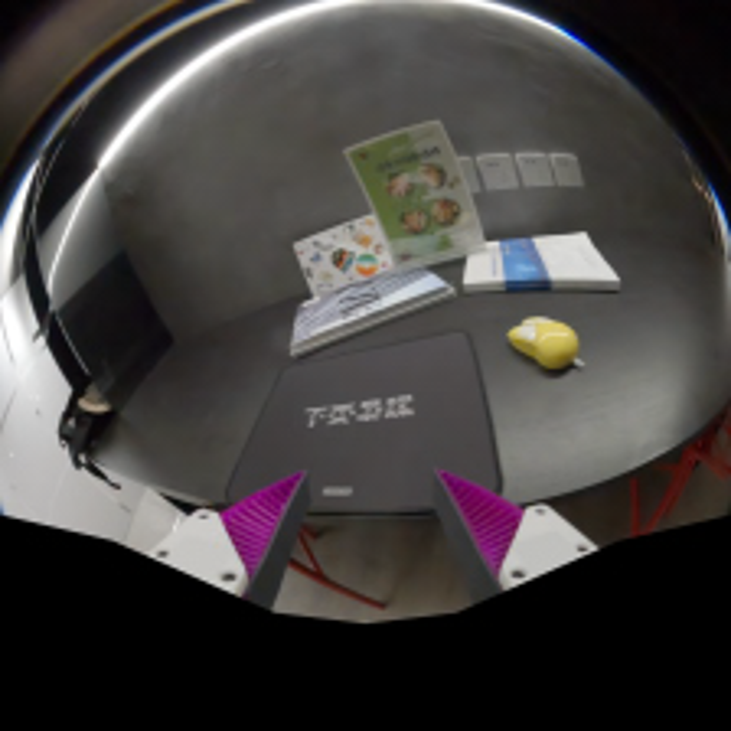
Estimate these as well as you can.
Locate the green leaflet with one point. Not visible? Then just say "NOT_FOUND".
406,171
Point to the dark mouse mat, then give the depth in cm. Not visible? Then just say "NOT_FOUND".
367,419, 31.5 centimeters
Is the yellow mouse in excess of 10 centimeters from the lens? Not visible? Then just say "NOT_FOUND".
Yes
